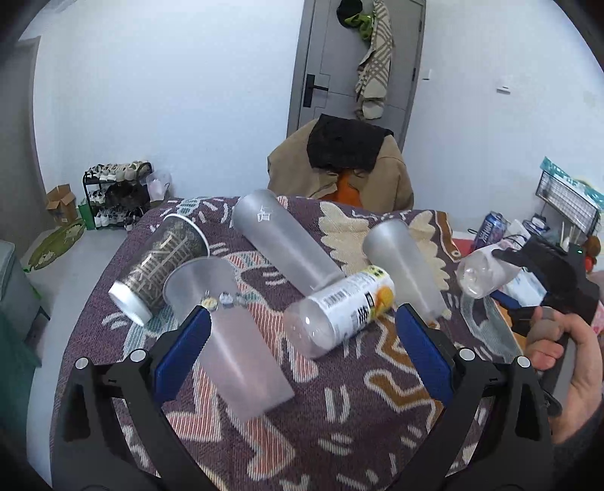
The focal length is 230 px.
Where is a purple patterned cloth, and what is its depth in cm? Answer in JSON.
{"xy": [339, 415], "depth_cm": 18.3}
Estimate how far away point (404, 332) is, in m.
0.102
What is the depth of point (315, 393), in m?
0.203
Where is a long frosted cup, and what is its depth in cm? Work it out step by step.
Position in the image: (286, 246)
Edge pixels: (267, 259), (302, 227)
Apparent size = √((302 − 267)² + (259 − 227)²) = 47 px
Actual size ≈ 6.9 cm
Distance = focal length × actual size / apparent size = 230 × 6.9 / 47 = 33.8 cm
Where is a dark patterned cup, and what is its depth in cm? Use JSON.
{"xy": [158, 272], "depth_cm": 22.9}
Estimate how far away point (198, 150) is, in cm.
148.4
